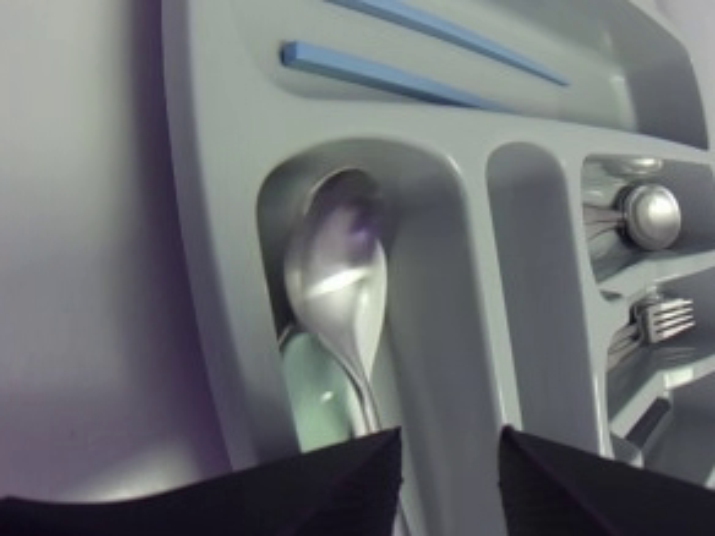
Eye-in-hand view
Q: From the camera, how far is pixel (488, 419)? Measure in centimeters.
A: 14.1 cm
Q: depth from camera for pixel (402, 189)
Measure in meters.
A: 0.141 m
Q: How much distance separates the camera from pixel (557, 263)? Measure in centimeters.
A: 17.2 cm
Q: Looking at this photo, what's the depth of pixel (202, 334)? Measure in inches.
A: 4.0 in
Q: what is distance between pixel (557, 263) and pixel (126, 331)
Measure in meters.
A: 0.130 m
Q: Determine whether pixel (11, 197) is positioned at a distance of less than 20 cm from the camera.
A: yes
